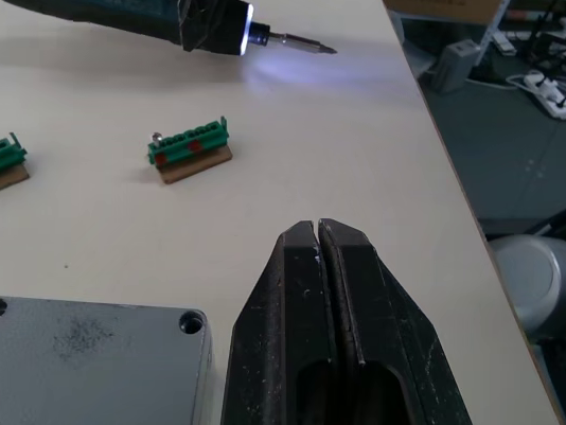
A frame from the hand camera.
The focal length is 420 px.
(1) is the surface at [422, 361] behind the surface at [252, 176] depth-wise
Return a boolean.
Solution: false
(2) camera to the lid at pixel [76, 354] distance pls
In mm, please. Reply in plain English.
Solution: Roughly 123mm from the viewpoint.
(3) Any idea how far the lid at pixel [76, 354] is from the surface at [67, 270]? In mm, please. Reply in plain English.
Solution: Approximately 86mm.
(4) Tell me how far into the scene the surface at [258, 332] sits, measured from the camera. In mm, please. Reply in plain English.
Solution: About 64mm from the camera.
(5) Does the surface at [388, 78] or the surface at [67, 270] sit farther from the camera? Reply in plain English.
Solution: The surface at [388, 78] is further away.
